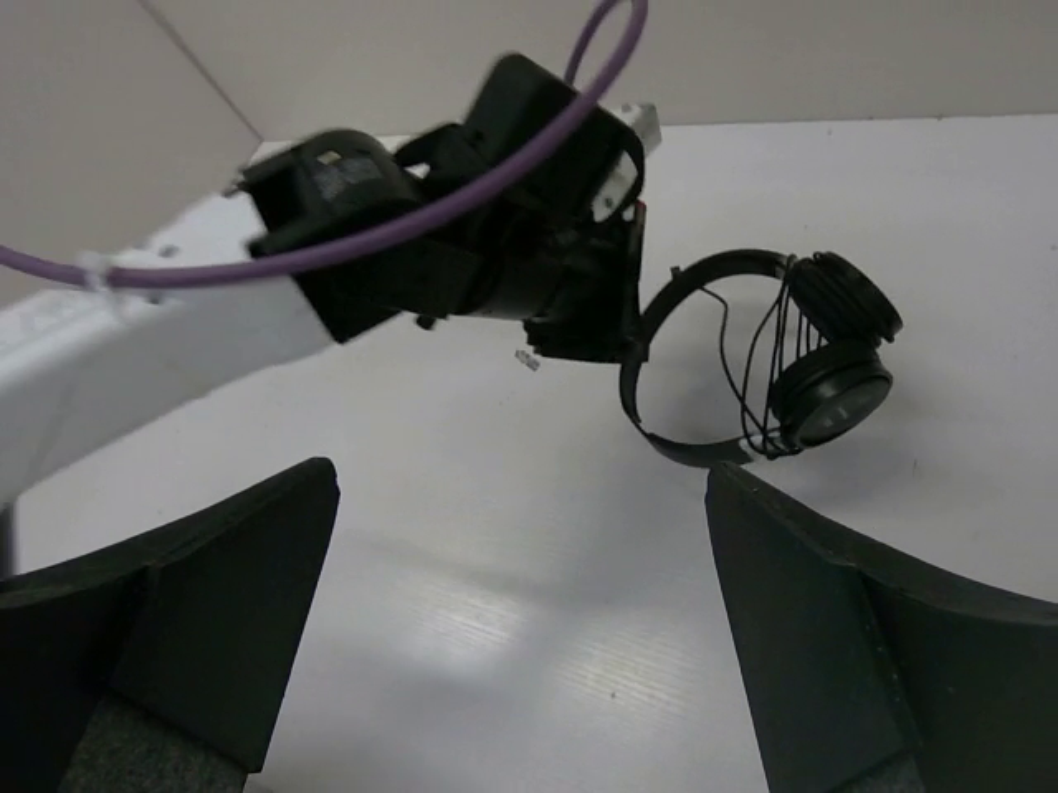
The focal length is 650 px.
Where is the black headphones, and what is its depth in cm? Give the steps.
Position in the image: (835, 384)
Edge pixels: (625, 358), (878, 358)
Apparent size = 878 - 625 = 253 px
Real size ≈ 14.6 cm
Distance from the camera = focal length * real size / apparent size = 650 * 14.6 / 253 = 37.5 cm
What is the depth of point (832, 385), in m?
0.356
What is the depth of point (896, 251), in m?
0.536
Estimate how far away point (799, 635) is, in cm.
9.5
